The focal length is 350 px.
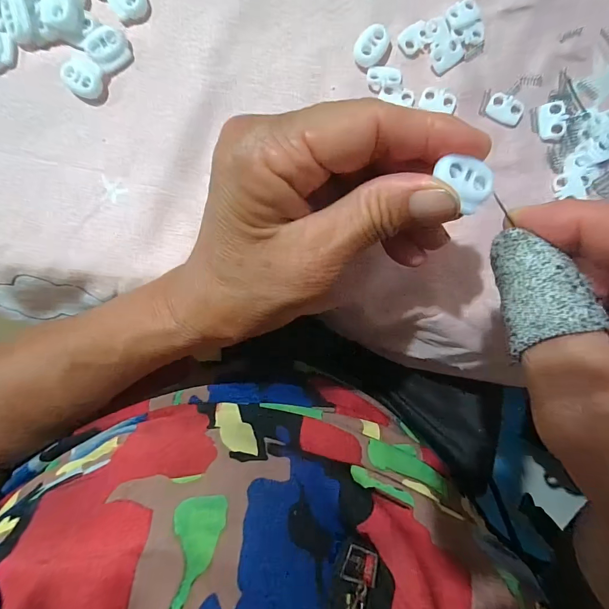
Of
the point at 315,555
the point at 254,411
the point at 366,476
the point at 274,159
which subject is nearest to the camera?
the point at 274,159

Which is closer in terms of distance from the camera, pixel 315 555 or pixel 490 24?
pixel 315 555

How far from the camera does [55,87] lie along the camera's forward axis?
0.19m

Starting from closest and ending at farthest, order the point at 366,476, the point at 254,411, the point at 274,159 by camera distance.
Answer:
the point at 274,159 → the point at 366,476 → the point at 254,411

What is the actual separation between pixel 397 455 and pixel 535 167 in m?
0.18

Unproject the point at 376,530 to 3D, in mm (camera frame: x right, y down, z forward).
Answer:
(32, 99, 156)

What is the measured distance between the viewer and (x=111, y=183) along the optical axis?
7.74 inches

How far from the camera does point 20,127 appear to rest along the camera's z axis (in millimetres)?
197

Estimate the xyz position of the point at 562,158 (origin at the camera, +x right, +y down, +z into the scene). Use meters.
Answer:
(0.138, -0.078, 0.178)

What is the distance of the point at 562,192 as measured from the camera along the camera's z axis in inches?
7.03

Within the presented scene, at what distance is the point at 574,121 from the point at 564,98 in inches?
0.53

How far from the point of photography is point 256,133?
0.11 metres

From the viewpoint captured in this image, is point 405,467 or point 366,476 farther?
point 405,467

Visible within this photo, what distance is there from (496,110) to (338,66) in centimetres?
8.8

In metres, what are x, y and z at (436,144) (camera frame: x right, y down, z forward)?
(0.045, -0.055, 0.115)

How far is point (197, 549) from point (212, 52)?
0.754 feet

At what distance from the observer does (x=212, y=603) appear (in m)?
0.11

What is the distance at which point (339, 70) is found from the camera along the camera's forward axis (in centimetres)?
18.4

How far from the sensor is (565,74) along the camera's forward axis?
0.17 meters

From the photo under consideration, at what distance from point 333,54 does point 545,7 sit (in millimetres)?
114

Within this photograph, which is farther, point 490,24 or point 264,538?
point 490,24

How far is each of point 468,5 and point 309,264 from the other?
0.572 ft

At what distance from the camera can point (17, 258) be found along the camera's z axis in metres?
0.20
